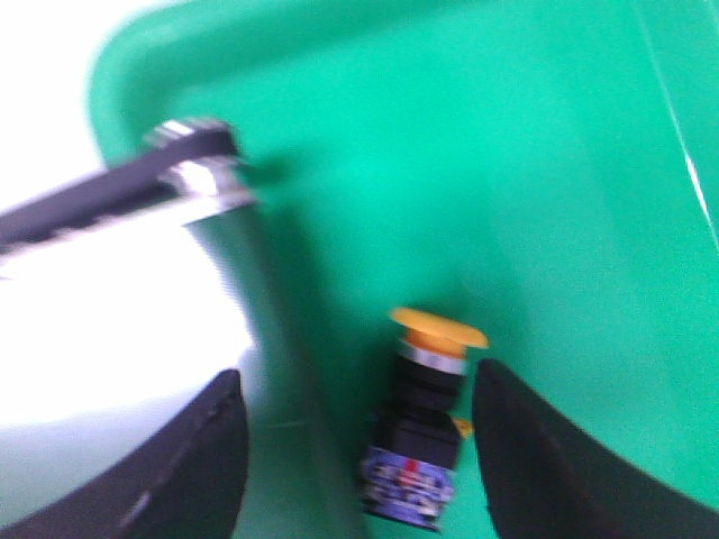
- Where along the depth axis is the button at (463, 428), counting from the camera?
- Somewhere near 22.0 centimeters.
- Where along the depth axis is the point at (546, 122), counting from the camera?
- Somewhere near 24.7 centimeters.
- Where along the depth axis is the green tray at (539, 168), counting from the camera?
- Somewhere near 24.6 centimeters.
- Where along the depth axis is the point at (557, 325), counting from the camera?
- Somewhere near 24.3 centimeters.
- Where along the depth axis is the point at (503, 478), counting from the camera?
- Somewhere near 9.7 centimeters.
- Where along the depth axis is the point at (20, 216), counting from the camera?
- Somewhere near 17.9 centimeters.
